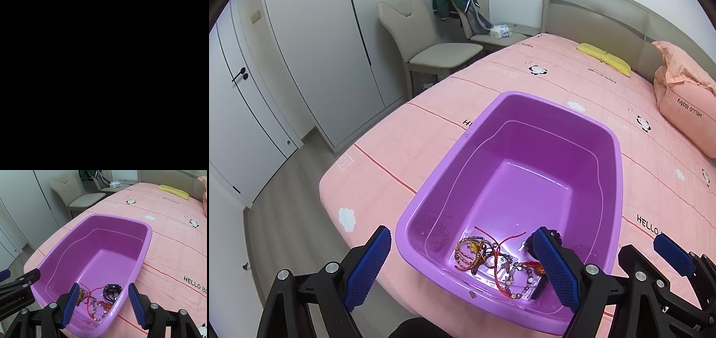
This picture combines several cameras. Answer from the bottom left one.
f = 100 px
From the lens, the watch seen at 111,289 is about 33.1 centimeters away.
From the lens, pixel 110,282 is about 39.4 centimeters away.
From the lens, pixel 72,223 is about 74.7 centimeters away.
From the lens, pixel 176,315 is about 6.5 centimeters away.
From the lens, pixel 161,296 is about 31.4 centimeters away.
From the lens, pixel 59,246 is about 31.1 centimeters away.
